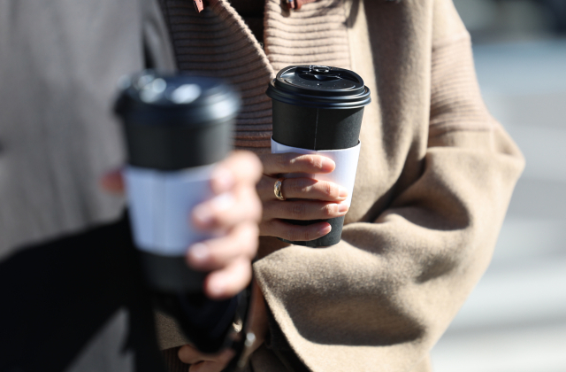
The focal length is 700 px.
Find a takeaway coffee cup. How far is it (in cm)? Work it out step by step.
Position in the image: (172, 166)
Endpoints: (164, 290), (178, 76)
Span in pixels = √((178 − 164)² + (290 − 76)²) = 214 px
Physical span ≈ 14.5 cm
Distance from the camera = focal length × physical span ÷ span in pixels = 700 × 14.5 ÷ 214 = 47.4 cm
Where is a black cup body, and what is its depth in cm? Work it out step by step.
Position in the image: (318, 119)
Endpoints: (317, 65), (322, 246)
Span in pixels = √((322 − 317)² + (246 − 65)²) = 181 px
Physical span ≈ 17.6 cm
Distance from the camera = focal length × physical span ÷ span in pixels = 700 × 17.6 ÷ 181 = 68.1 cm
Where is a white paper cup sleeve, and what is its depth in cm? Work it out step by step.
Position in the image: (339, 159)
Endpoints: (271, 148), (355, 173)
Span in pixels = √((355 − 271)² + (173 − 148)²) = 88 px
Physical span ≈ 8.8 cm
Distance from the camera = focal length × physical span ÷ span in pixels = 700 × 8.8 ÷ 88 = 70.0 cm
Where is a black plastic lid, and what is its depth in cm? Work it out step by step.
Position in the image: (176, 99)
Endpoints: (119, 96), (240, 102)
Span in pixels = √((240 − 119)² + (102 − 96)²) = 121 px
Physical span ≈ 7.9 cm
Distance from the camera = focal length × physical span ÷ span in pixels = 700 × 7.9 ÷ 121 = 45.7 cm
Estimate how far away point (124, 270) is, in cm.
52.8
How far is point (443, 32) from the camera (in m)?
0.939
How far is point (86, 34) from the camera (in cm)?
52.0
